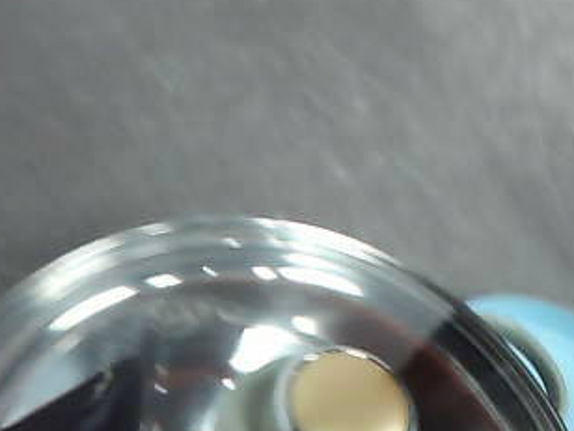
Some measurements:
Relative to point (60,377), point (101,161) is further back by 232 millimetres.
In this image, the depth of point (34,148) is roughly 552 millimetres.
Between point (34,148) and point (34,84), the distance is 61 millimetres.
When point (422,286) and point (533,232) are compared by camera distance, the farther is point (533,232).
